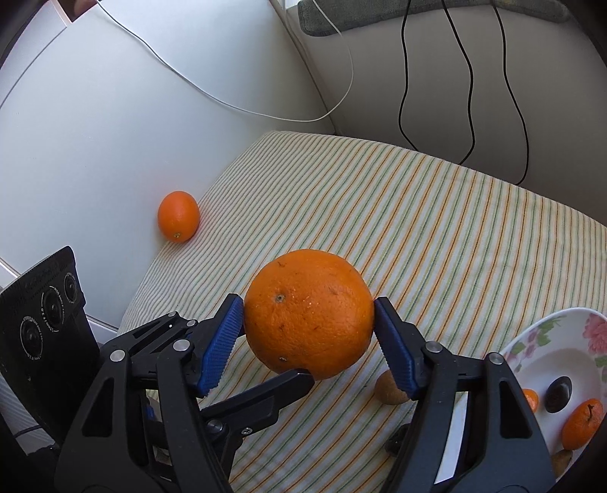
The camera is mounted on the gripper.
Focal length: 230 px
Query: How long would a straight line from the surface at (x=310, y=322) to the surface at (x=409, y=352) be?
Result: 4.2 cm
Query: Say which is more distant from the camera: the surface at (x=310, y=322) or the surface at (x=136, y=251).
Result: The surface at (x=136, y=251)
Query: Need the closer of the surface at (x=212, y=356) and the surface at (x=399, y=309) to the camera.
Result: The surface at (x=212, y=356)
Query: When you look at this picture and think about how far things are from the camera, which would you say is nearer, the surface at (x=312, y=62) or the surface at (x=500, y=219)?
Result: The surface at (x=500, y=219)
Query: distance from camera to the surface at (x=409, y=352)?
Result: 6.8 cm
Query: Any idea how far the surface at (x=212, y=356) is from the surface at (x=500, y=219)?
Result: 21.1 cm
